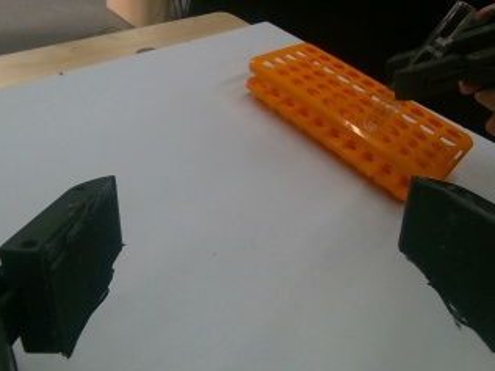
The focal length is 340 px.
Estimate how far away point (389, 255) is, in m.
0.297
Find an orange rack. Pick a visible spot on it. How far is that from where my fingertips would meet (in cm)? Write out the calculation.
Where the fingertips would meet: pixel (256, 207), depth ≈ 11.2 cm
Orange rack: pixel (378, 130), depth ≈ 34.6 cm
Forward = object depth - fingertip depth = 34.6 - 11.2 = 23.4 cm
Right of the fingertips ≈ 14.7 cm
Down from the fingertips ≈ -6.4 cm
Distance = √(forward² + right² + down²) = √(23.4² + 14.7² + (-6.4)²) = 28.4 cm
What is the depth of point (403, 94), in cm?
24.0
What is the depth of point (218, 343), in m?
0.218
